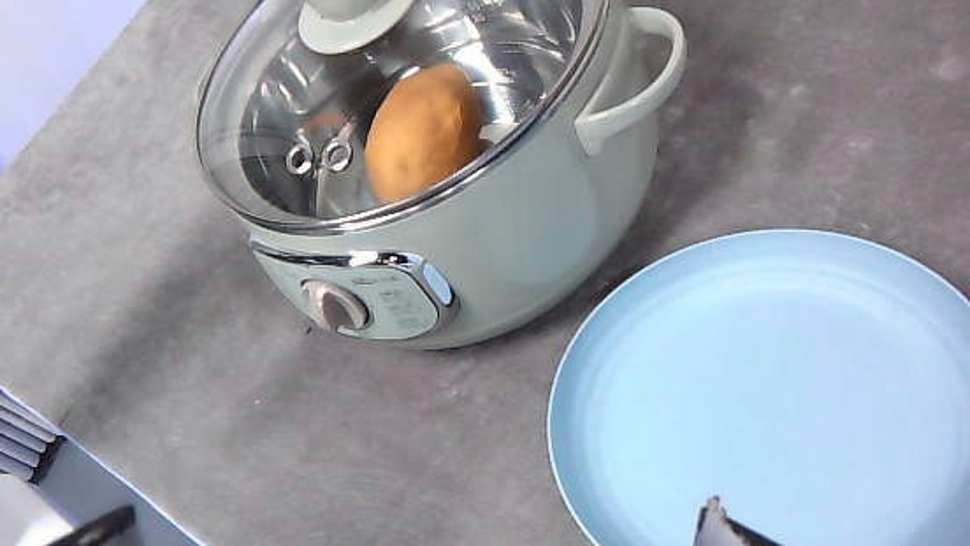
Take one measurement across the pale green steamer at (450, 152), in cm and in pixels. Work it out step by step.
Actual size ≈ 25.5 cm
Edges: (197, 152), (656, 152)
Apparent size = 656 - 197 = 459 px
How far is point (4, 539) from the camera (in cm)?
55.9
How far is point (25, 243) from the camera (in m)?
0.742
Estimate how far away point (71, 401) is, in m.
0.609
